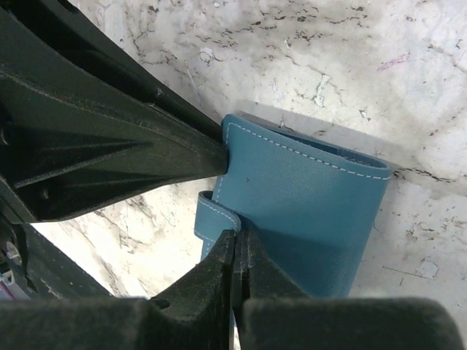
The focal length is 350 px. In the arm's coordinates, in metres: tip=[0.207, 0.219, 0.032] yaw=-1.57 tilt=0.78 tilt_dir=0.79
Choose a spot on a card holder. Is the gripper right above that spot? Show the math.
Card holder: at (298, 208)
Going straight down, the gripper lands at: (269, 217)
Gap right in the image ≈ 0.025 m
Gap up in the image ≈ 0.017 m
Image right, in the arm's axes = (cos(yaw), sin(yaw)) = (cos(-1.57), sin(-1.57)) = (0.001, -1.000)
Image up, in the arm's axes = (-sin(yaw), cos(yaw)) = (1.000, 0.001)
Move = gap right × image right + gap up × image up = 0.025 × (0.001, -1.000) + 0.017 × (1.000, 0.001) = (0.017, -0.025) m
Goal = tip + move = (0.207, 0.219) + (0.017, -0.025) = (0.224, 0.194) m
Length of the move = √(0.017² + (-0.025)²) = 0.030 m
Lined up (within 0.02 m)? 0.030 ≥ 0.02, so no
